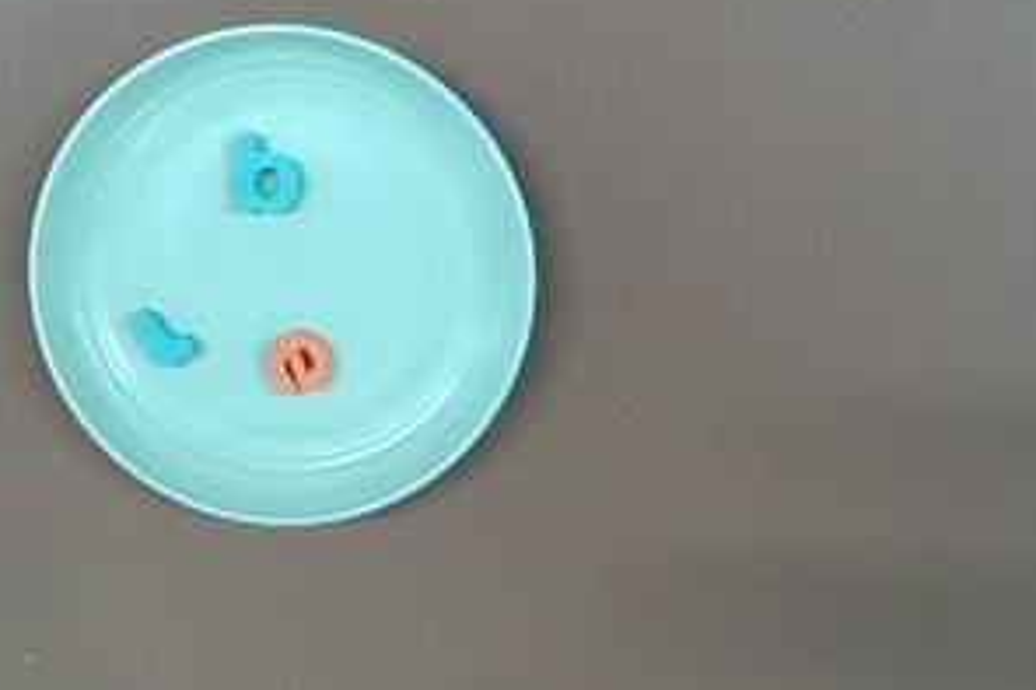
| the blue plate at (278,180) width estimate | 19.9 centimetres |
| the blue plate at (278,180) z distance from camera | 54.1 centimetres |
